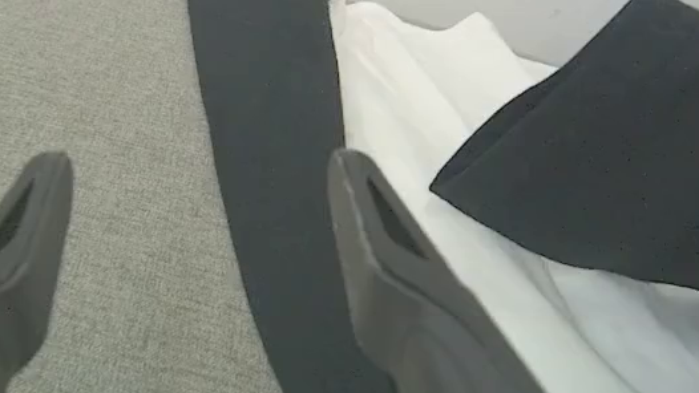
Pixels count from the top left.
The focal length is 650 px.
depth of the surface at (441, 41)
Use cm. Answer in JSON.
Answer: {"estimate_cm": 41.3}
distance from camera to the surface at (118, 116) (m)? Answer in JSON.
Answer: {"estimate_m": 0.257}
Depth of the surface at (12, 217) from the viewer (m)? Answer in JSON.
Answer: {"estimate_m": 0.082}
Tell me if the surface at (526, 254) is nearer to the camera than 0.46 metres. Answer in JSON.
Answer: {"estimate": true}
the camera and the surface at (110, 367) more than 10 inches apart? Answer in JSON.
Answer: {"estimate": false}
